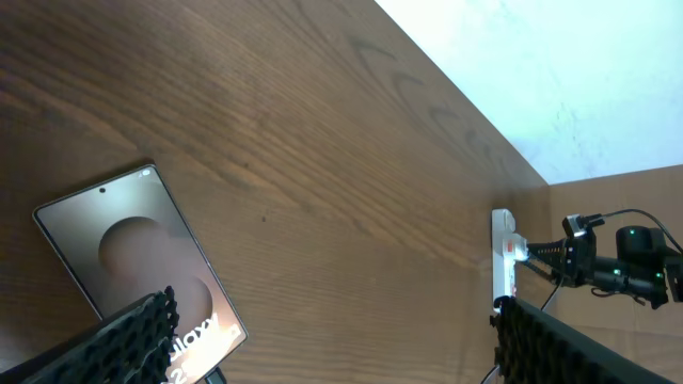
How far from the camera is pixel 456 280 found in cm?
58.0

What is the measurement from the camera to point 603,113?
724 millimetres

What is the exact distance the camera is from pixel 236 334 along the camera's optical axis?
11.11 inches

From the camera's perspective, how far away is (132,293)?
0.24m

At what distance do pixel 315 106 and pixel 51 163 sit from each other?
250 mm

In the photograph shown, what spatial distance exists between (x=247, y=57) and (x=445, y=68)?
43.4cm

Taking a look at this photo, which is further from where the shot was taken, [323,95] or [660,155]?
[660,155]

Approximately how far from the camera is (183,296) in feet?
0.85

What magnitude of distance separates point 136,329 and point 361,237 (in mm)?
355

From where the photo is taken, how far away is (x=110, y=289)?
228 mm

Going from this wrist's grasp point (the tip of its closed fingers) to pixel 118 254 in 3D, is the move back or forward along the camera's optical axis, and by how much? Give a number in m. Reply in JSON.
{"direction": "forward", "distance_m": 0.138}

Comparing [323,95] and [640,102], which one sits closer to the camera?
[323,95]

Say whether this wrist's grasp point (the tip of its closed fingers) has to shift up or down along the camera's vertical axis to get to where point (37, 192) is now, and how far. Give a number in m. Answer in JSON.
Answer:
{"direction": "up", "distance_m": 0.034}

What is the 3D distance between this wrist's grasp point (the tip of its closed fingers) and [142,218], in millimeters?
207

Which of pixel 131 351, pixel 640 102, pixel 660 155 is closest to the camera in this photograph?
pixel 131 351

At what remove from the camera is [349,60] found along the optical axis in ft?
1.50

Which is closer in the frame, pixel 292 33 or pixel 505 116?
pixel 292 33

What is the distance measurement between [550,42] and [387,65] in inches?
11.02

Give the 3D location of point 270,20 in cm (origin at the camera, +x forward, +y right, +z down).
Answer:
(37.0, -7.9, -18.4)

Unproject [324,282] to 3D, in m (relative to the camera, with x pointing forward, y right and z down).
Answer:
(0.373, -0.021, 0.096)

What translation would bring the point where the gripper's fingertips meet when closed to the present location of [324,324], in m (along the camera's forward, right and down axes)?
(0.270, -0.019, 0.106)

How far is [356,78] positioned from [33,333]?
405 mm

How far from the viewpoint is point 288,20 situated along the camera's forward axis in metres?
0.39

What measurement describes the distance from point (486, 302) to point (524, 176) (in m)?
0.43

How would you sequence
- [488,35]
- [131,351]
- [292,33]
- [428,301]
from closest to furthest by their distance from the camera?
[131,351]
[292,33]
[428,301]
[488,35]

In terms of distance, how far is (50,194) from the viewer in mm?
219

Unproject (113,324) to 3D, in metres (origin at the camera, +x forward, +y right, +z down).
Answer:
(0.074, -0.050, 0.028)
